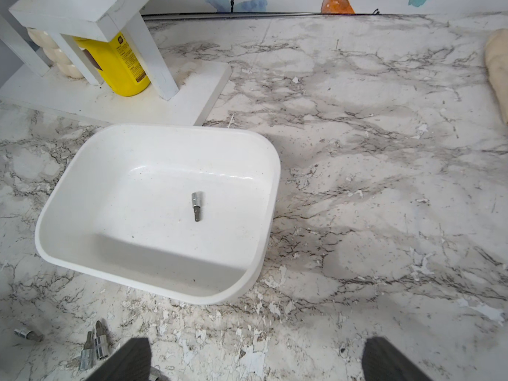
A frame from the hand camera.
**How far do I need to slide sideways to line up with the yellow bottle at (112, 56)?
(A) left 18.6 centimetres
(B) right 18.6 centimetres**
A

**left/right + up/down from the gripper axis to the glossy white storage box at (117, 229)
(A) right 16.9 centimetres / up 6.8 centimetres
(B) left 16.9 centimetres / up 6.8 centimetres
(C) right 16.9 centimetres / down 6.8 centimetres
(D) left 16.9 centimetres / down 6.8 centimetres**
D

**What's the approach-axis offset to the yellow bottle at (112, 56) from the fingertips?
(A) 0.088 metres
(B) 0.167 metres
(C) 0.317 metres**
C

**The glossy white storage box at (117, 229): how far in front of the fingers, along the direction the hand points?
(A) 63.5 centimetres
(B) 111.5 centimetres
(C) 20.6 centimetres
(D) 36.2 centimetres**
C

